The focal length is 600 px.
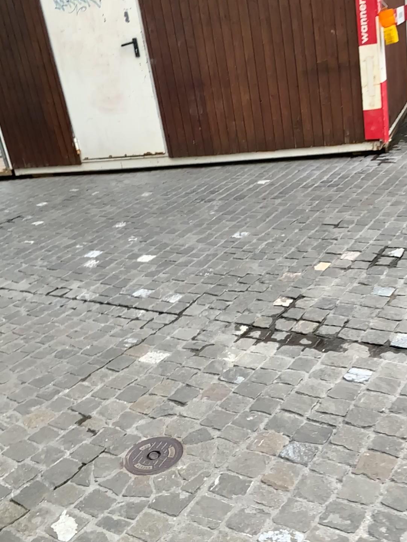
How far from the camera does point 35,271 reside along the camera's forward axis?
3910 millimetres

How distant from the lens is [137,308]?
123 inches

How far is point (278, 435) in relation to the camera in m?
1.93

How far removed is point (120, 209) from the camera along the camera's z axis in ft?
16.0

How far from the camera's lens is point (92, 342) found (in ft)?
9.26

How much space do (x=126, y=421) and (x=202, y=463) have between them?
407 millimetres

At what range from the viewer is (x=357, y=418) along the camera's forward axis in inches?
77.1

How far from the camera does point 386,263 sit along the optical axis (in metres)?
3.09

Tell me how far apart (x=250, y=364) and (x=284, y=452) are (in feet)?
1.96

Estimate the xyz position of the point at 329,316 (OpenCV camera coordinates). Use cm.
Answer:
(56, 20, 269)

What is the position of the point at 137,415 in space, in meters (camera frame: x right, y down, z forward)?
(-0.24, 0.52, 2.18)

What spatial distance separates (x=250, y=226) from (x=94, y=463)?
2370 mm

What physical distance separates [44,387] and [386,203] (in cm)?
252

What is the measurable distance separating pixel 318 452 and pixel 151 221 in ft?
9.61

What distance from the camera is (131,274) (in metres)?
3.59

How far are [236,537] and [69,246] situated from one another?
3046 mm

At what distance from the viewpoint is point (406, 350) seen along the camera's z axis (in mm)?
2315

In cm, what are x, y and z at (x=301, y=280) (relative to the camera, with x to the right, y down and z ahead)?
(50, 5, 310)
